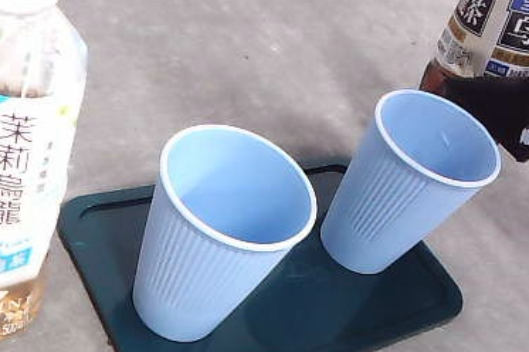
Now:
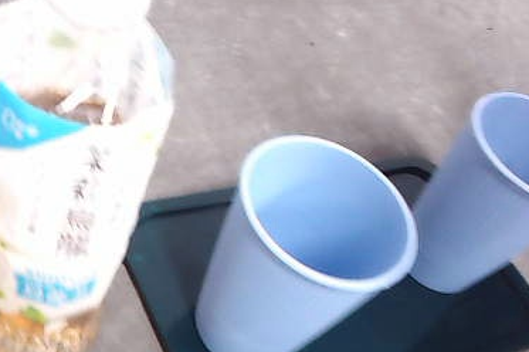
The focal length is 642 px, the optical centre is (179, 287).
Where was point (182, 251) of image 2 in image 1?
[121, 238]
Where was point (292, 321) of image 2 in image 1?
[212, 287]
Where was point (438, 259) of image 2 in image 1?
[357, 242]
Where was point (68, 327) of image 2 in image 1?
[10, 297]
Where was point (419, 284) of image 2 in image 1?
[340, 266]
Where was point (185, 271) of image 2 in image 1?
[123, 256]
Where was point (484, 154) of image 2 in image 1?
[385, 142]
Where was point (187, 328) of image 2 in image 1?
[126, 306]
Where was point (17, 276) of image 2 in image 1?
out of view
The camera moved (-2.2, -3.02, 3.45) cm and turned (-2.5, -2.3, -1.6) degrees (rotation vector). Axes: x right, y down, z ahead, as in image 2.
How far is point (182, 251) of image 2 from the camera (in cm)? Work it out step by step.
Same point in image 1: (121, 238)
Lens distortion: small
Corrected for the turn = (121, 238) rotated by (2.5, 2.3, 1.6) degrees = (148, 209)
Shift in y = 209 − 251 = -42 px
Pixels from centre = 209 − 287 = -78 px
Depth = (focal length × move down − pixels from centre × move ahead) ÷ shift = (642 × (-3.02) − (-78) × 3.45) ÷ (-42) = (-1938.84 − (-269.1)) ÷ (-42) = -1669.74 ÷ (-42) = 39.8 cm
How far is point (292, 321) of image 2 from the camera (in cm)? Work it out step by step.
Same point in image 1: (212, 287)
Lens distortion: small
Corrected for the turn = (212, 287) rotated by (2.5, 2.3, 1.6) degrees = (238, 260)
Shift in y = 260 − 321 = -61 px
Pixels from centre = 260 − 287 = -27 px
Depth = (focal length × move down − pixels from centre × move ahead) ÷ shift = (642 × (-3.02) − (-27) × 3.45) ÷ (-61) = (-1938.84 − (-93.15)) ÷ (-61) = -1845.69 ÷ (-61) = 30.3 cm
